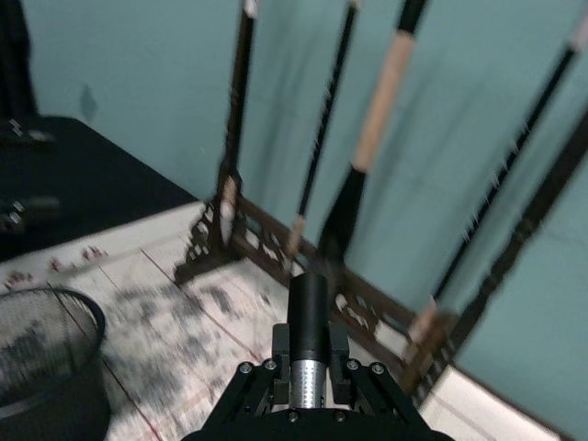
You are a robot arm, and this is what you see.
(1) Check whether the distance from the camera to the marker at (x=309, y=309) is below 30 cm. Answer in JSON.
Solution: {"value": true}
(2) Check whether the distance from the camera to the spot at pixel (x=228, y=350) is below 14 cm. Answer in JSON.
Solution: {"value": false}
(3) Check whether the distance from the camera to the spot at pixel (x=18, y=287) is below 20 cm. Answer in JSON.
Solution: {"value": false}
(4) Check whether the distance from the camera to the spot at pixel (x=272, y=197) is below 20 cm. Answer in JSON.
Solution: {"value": false}
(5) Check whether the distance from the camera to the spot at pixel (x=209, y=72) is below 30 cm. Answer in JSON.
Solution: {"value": false}
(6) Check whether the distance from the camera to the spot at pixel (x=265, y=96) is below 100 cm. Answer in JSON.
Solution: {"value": true}
